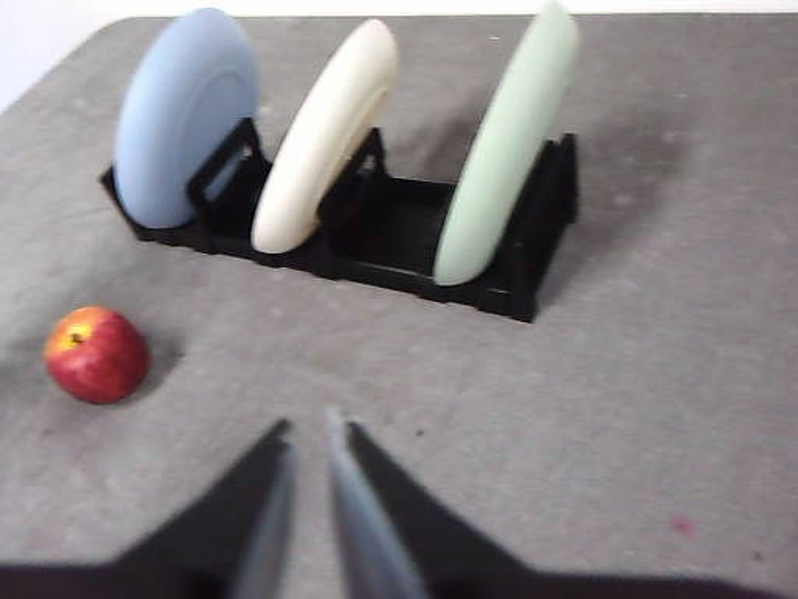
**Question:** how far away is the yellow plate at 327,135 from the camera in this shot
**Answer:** 47.5cm

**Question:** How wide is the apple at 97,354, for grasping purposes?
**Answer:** 7.7cm

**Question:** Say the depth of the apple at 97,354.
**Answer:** 52.0cm

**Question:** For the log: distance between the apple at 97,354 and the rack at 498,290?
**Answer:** 29.4cm

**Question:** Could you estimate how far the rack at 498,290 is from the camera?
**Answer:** 49.5cm

